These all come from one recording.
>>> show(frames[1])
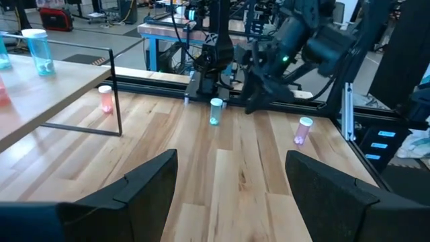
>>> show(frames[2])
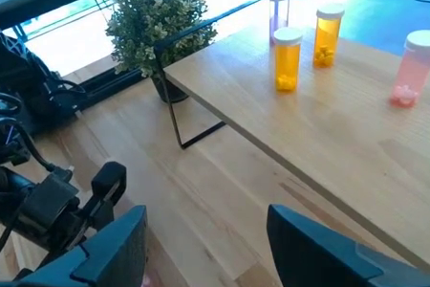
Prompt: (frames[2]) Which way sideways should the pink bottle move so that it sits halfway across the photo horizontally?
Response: left

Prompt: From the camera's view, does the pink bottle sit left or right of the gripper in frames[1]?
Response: right

